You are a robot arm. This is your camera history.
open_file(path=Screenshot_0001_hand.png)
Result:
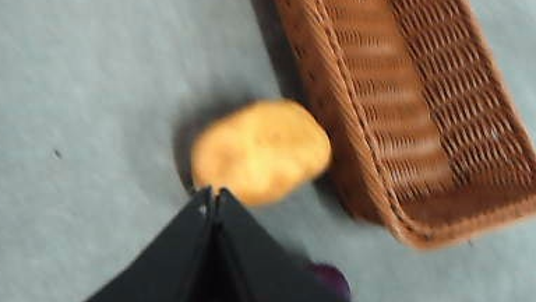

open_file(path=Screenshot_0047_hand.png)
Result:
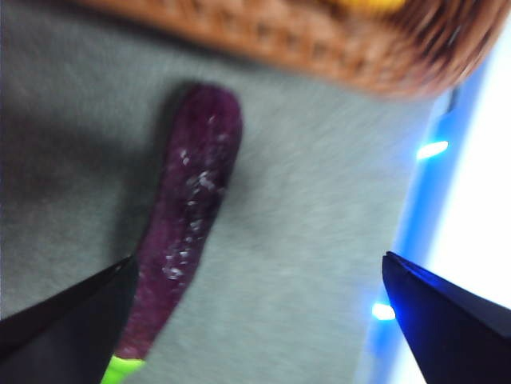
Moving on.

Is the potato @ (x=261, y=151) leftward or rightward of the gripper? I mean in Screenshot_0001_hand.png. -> Right!
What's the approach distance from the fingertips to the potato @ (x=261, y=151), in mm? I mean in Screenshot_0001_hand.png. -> 199 mm along the approach axis.
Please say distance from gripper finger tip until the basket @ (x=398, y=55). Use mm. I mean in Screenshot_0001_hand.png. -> It's 441 mm.
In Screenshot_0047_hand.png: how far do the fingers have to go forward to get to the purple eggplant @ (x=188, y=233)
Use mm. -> Something like 43 mm.
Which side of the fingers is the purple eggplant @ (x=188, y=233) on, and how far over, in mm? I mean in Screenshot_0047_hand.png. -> Best guess: 36 mm to the left.
